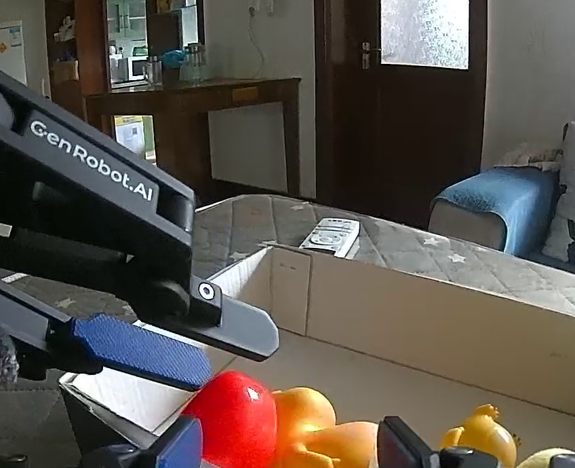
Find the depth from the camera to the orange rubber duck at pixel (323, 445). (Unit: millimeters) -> 199 mm.
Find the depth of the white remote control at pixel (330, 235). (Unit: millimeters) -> 534 mm.
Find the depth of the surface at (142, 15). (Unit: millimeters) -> 3769 mm.
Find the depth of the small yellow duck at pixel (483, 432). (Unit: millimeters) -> 210 mm.
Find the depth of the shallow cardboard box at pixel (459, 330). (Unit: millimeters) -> 295 mm.
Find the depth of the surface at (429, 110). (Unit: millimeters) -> 2197 mm.
